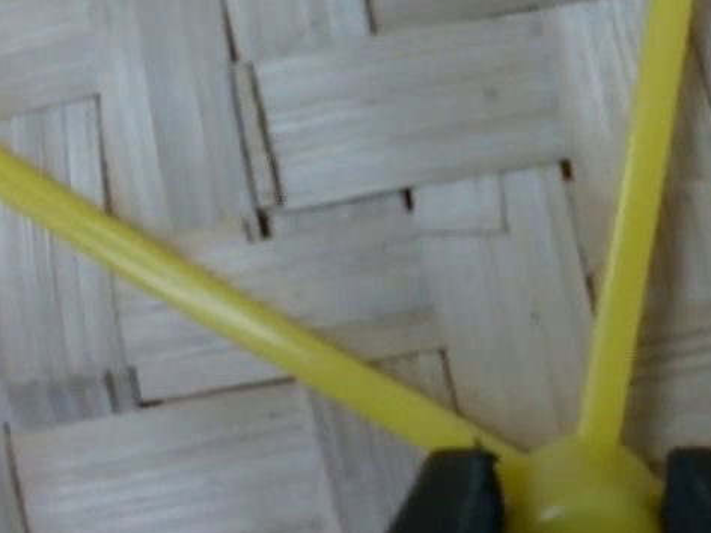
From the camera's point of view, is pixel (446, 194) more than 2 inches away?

Yes

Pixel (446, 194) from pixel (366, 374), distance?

Around 0.7 inches

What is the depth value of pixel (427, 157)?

Around 4.7 inches

